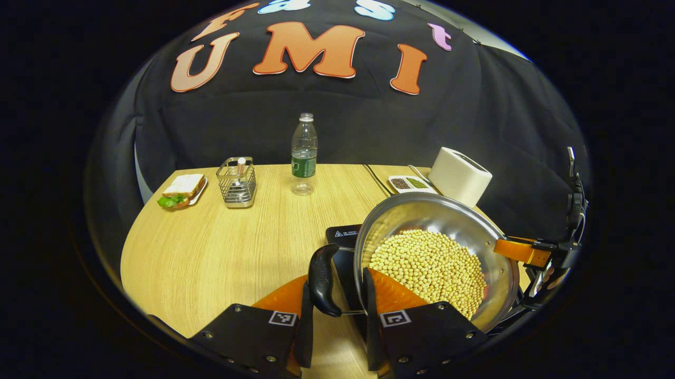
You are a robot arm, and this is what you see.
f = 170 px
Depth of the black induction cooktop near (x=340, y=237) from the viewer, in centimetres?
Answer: 26.4cm
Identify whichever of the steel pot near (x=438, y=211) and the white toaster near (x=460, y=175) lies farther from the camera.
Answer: the white toaster
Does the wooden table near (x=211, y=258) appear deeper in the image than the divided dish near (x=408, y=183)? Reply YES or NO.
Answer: NO
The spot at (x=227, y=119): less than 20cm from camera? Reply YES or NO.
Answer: NO
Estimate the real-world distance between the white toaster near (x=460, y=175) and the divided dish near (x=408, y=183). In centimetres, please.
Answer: 17.5cm
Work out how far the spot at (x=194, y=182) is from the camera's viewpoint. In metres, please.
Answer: 0.343m
